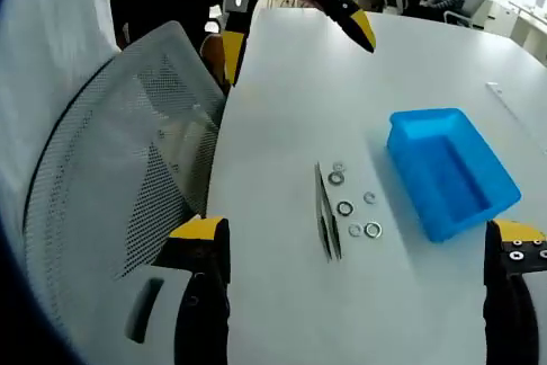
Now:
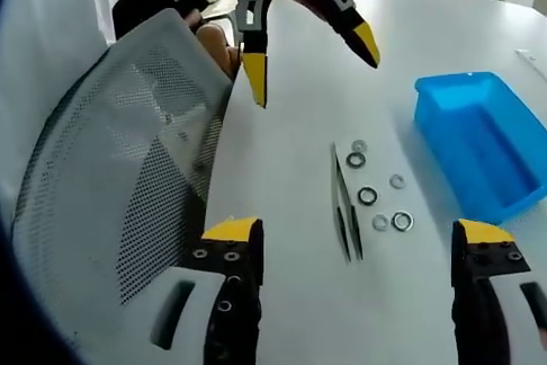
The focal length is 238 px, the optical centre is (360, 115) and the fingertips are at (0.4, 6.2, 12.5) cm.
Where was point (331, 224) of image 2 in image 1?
[316, 230]
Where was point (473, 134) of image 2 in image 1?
[436, 161]
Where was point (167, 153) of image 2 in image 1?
[166, 164]
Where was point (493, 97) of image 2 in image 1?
[456, 130]
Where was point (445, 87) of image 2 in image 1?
[415, 120]
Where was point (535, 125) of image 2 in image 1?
[490, 156]
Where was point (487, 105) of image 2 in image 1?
[451, 136]
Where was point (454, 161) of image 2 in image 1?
[417, 183]
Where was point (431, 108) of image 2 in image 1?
[402, 138]
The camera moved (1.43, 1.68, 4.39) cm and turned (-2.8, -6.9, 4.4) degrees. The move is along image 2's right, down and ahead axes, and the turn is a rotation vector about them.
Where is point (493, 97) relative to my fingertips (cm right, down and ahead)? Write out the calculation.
In image 1: (456, 130)
Lens distortion: too large to triangulate
Depth by eye ≈ 27.1 cm
Right of the camera ≈ 17.1 cm
Down from the camera ≈ -2.4 cm
Offset = (right, down, depth) − fingertips = (17.1, -2.4, 27.1) − (0.4, 6.2, 12.5) = (16.7, -8.6, 14.6) cm
Is that point where the fingertips would close? no
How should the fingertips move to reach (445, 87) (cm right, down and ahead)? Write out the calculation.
In image 1: (415, 120)
Lens distortion: too large to triangulate
Depth by eye ≈ 25.8 cm
Right of the camera ≈ 9.7 cm
Down from the camera ≈ -3.3 cm
Offset = (right, down, depth) − fingertips = (9.7, -3.3, 25.8) − (0.4, 6.2, 12.5) = (9.3, -9.5, 13.3) cm
Is that point where the fingertips would close? no
